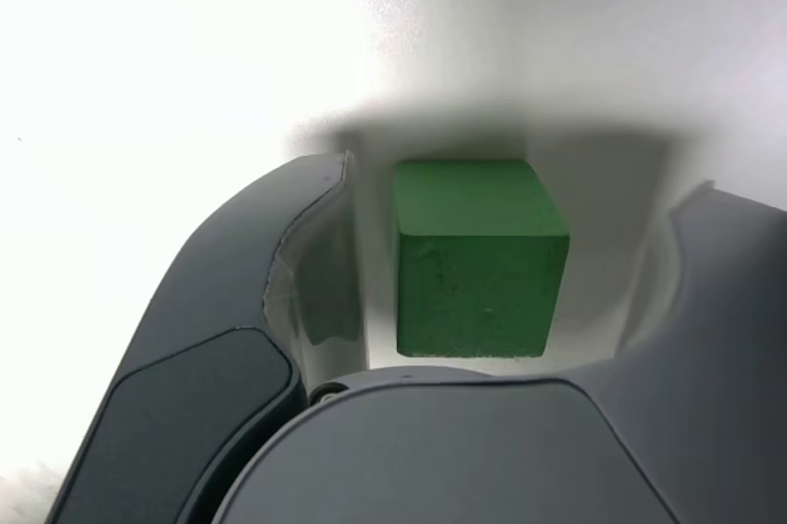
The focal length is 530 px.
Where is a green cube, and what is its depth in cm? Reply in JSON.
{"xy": [484, 240], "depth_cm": 11.9}
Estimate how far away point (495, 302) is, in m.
0.126
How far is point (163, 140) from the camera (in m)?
0.155
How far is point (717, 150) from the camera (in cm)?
15.1
